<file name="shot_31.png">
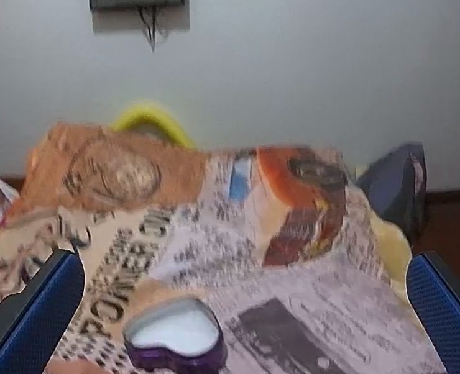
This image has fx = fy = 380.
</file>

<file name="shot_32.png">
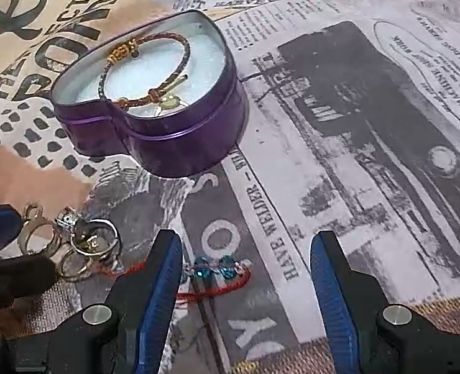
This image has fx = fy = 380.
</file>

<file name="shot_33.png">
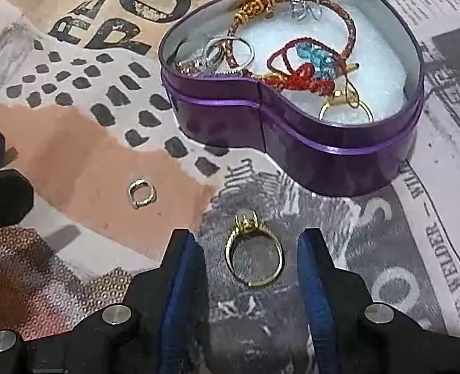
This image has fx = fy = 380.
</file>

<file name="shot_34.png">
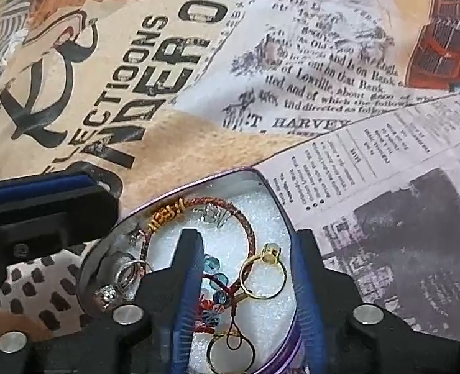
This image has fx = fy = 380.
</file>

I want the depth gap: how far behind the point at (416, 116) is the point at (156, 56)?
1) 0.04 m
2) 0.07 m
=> 2)
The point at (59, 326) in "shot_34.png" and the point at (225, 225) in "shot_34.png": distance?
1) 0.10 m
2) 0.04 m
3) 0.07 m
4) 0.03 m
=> 1)
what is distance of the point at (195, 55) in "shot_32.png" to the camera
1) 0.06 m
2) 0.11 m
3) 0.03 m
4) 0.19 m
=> 4)
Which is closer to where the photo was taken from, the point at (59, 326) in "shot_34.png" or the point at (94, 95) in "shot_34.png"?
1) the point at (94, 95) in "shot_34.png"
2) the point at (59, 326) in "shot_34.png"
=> 2)
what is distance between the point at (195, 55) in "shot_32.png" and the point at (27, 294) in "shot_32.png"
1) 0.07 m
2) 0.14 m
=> 2)
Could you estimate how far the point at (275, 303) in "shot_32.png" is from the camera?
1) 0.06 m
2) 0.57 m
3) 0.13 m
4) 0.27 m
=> 3)
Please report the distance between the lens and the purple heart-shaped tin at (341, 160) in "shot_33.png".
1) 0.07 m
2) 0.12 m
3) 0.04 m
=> 2)
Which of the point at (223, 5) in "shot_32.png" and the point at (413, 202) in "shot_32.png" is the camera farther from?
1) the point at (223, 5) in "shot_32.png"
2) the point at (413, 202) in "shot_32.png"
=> 1)
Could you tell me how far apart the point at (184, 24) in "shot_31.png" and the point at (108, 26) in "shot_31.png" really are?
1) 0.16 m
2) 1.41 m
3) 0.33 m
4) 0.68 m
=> 3)
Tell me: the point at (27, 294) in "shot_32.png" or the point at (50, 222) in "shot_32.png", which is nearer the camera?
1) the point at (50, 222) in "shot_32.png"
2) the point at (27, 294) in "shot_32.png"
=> 2)
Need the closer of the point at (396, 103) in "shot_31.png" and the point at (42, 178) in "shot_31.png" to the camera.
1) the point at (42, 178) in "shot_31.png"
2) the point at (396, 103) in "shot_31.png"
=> 1)
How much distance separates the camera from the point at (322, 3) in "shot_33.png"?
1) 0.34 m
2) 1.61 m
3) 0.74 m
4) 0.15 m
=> 4)
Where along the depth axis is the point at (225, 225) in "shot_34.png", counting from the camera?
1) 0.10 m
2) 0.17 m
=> 2)
